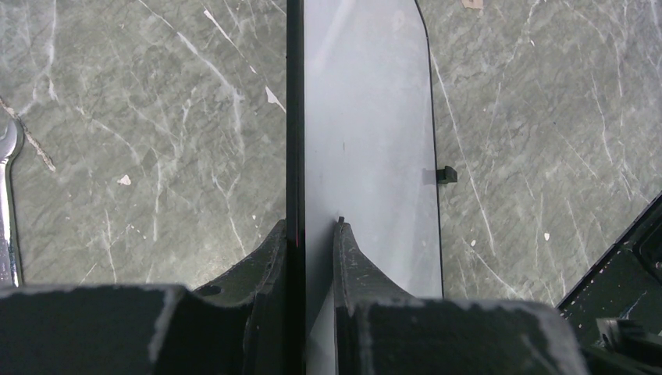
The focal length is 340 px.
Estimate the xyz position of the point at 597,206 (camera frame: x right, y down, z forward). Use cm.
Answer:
(36.2, 2.3, 45.1)

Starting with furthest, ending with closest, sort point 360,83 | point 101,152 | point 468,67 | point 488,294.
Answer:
point 468,67 → point 488,294 → point 101,152 → point 360,83

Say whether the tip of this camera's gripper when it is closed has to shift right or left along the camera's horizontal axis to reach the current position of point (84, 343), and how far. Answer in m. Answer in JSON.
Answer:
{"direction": "left", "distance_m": 0.017}

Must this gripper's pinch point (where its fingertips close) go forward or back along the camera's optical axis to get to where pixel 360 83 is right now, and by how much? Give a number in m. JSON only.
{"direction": "forward", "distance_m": 0.041}

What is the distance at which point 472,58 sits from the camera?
1.443 ft

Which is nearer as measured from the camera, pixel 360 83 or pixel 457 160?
pixel 360 83

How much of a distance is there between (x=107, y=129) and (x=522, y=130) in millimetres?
496

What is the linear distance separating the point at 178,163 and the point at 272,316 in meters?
0.325

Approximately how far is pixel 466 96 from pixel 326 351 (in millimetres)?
397

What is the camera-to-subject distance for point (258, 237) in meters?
0.364

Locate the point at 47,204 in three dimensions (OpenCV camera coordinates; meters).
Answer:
(-0.280, 0.014, 0.329)

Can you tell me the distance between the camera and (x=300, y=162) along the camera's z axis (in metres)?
0.124

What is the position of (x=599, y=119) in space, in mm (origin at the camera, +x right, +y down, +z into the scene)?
(378, -99, 468)

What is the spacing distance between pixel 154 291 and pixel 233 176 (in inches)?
13.55

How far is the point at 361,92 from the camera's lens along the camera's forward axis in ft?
0.625

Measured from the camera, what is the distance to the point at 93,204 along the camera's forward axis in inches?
13.28

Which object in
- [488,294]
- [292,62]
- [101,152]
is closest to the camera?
[292,62]

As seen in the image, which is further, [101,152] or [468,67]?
[468,67]

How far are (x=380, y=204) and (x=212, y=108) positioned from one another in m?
0.252

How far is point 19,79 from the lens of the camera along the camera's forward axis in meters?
0.337

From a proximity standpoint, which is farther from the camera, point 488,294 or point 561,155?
point 561,155

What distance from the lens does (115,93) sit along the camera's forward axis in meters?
0.353

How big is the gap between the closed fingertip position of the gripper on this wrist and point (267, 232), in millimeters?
228

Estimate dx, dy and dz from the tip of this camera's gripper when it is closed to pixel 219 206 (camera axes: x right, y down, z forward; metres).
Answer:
(-0.112, 0.001, 0.211)

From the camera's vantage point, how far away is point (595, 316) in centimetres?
42.9

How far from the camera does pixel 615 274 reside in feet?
1.450

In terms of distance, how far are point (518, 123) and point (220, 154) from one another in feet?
1.245
